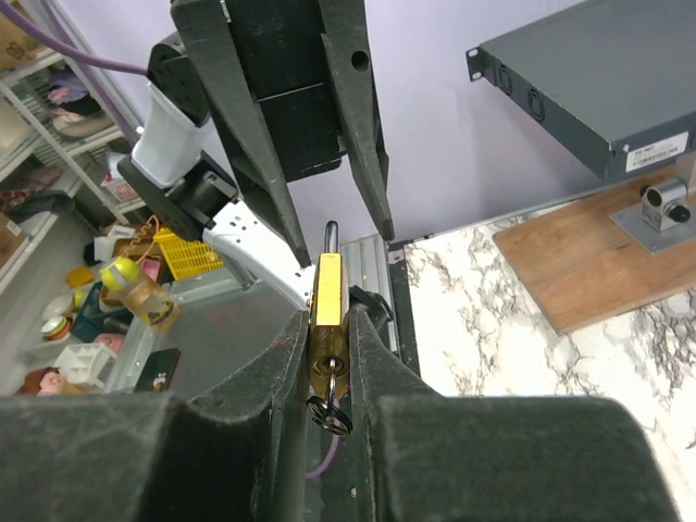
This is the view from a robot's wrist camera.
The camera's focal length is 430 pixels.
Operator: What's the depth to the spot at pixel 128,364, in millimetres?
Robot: around 842 millimetres
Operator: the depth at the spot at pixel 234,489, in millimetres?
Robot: around 54 millimetres
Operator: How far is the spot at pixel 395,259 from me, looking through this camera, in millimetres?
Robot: around 811 millimetres
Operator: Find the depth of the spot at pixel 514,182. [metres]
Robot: around 0.775 metres
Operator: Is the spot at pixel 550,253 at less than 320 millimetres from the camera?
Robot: no
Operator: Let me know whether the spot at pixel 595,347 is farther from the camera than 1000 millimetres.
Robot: no
